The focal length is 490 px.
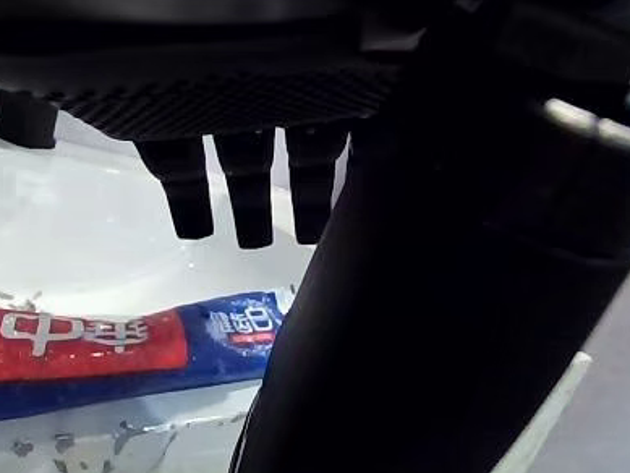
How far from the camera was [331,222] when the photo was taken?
5.9 centimetres

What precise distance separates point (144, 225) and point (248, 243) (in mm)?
428

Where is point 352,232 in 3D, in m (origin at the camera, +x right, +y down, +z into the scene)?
(0.004, 0.000, 0.055)

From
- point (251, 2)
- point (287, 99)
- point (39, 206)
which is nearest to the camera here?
point (251, 2)

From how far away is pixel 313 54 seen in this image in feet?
0.185

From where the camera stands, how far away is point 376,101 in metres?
0.074

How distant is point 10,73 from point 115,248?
0.516m

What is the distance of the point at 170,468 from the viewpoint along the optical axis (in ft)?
0.511

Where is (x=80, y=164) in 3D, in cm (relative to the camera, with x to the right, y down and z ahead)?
(-24.0, -7.3, 49.6)

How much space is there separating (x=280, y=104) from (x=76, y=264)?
1.661 ft

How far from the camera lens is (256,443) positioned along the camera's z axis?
66mm

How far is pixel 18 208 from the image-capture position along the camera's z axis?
1.518 ft

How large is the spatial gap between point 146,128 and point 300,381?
46 mm

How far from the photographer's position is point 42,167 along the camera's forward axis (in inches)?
18.47

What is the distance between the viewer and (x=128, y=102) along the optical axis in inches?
2.65

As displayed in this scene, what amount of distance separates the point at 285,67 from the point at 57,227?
503 millimetres

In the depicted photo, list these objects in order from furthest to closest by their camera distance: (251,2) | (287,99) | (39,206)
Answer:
(39,206), (287,99), (251,2)

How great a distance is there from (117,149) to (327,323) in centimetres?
61.1

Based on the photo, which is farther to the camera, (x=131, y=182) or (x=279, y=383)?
(x=131, y=182)

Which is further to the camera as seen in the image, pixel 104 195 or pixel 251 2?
pixel 104 195

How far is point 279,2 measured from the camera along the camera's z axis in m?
0.050

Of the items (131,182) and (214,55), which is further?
(131,182)

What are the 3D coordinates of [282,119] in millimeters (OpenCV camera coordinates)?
(-5, -18, 78)
